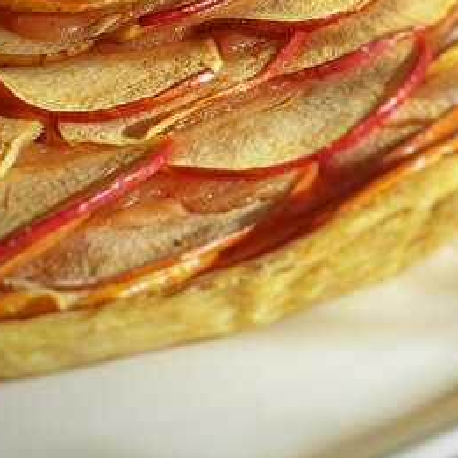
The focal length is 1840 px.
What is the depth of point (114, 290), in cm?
34.9
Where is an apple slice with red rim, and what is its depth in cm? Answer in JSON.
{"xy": [151, 229], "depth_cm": 36.6}
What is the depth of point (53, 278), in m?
0.36
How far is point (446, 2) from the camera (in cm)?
41.2
